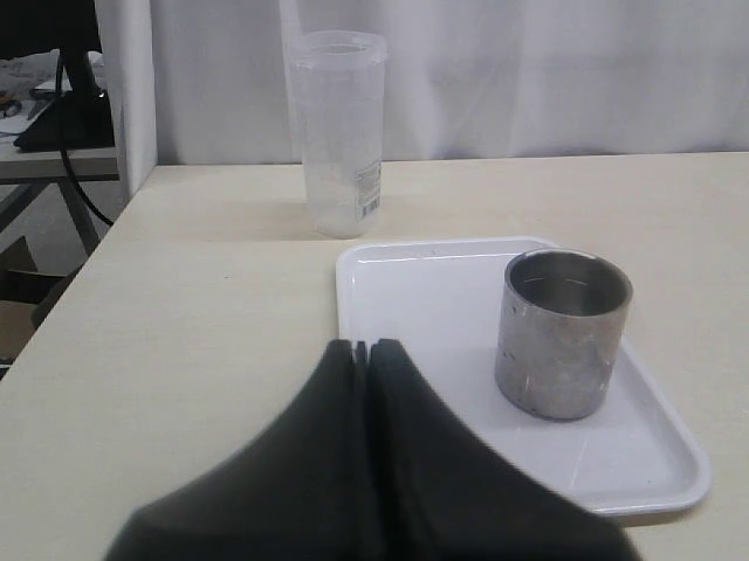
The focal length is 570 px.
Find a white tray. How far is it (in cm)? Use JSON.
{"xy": [630, 458], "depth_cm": 32.2}
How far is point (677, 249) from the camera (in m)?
0.509
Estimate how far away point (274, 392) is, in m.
0.371
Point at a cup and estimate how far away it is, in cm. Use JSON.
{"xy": [565, 303], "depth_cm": 37.1}
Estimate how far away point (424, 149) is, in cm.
68.0
